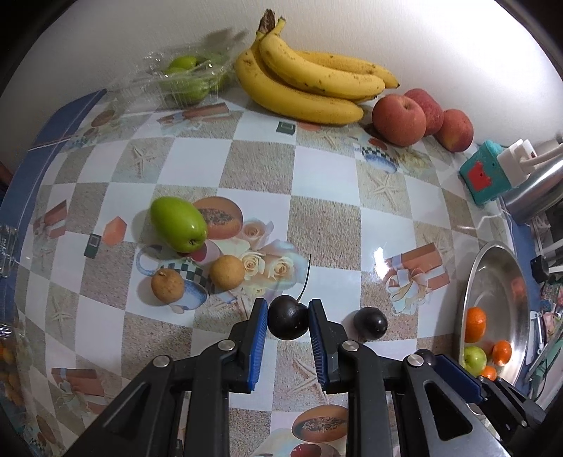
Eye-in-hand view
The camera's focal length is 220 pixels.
How far away does pixel x=152, y=174 sit from the point where this was shot? Round it. Spell it out.
Eighteen centimetres
How far away does pixel x=354, y=199 sit from the point where this was shot? Round it. Spell it out.
Twenty centimetres
How far away does pixel x=407, y=99 sit from the point where this was shot? Round it. Spell it out.
Twenty centimetres
How far away does pixel x=426, y=298 sit from the point where this was shot? Round it. Spell it out.
Eighteen centimetres
How far away does pixel x=135, y=304 sit from the point where this was shot? Round it. Spell it out.
Fifteen centimetres
